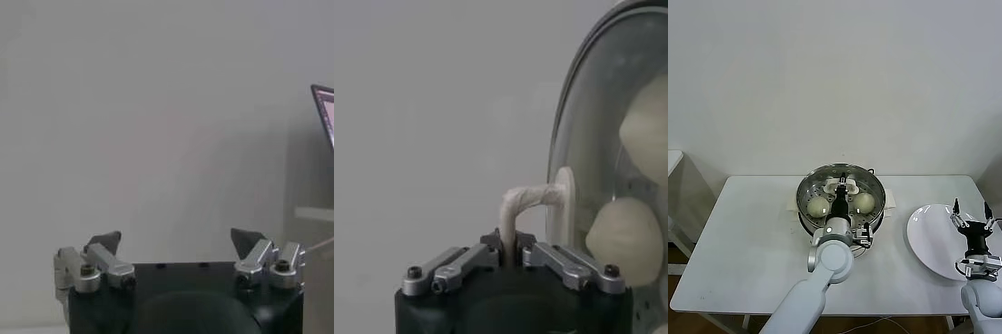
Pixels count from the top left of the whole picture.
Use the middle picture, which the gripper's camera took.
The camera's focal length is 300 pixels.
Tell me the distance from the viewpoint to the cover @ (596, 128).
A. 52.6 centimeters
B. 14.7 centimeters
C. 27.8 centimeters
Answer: C
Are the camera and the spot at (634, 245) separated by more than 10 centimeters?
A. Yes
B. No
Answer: A
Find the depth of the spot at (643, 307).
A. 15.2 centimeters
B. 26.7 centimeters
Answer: B
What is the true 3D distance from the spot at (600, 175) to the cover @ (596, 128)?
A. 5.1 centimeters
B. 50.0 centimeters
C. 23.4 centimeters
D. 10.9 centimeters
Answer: A
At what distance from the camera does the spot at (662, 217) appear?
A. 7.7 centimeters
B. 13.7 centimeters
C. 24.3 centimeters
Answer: C
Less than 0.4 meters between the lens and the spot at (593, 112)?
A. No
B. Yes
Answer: B
